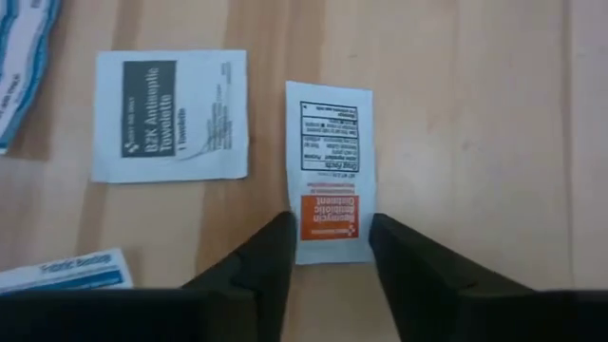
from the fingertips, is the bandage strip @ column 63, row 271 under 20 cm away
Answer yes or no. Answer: yes
